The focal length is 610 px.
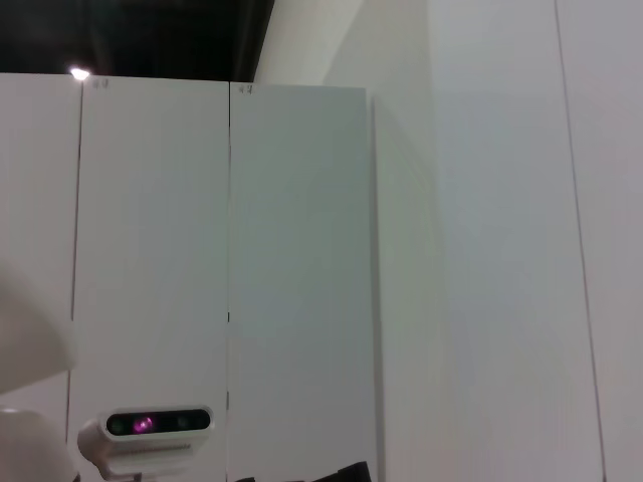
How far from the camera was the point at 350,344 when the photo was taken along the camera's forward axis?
57.41 inches

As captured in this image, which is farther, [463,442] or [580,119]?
[463,442]

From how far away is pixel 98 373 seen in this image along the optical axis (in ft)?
4.570

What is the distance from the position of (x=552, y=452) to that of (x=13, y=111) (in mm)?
1355

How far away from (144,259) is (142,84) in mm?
431

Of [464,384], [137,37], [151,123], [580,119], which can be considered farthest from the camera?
[137,37]

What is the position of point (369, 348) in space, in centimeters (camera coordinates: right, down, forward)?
(9.9, 25.4, 146.3)

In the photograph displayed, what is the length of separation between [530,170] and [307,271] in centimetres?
70.3

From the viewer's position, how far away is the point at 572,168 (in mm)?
795

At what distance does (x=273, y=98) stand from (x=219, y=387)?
713mm

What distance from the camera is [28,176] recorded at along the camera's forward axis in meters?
1.437

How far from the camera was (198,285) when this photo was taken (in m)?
1.439

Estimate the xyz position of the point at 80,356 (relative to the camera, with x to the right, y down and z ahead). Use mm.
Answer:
(-563, 259, 1396)

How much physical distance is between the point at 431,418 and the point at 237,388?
18.37 inches

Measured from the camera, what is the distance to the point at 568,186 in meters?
0.801

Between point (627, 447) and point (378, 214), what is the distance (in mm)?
875

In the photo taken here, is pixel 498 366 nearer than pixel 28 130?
Yes

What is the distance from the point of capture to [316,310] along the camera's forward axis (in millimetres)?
1461

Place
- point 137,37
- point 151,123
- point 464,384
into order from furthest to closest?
point 137,37
point 151,123
point 464,384

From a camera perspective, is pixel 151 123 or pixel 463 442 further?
pixel 151 123

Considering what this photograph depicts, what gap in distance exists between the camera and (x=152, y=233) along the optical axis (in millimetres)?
1446

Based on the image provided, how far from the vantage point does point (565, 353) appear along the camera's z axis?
807 millimetres

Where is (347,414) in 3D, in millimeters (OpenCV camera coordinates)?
(44, 402, 1434)
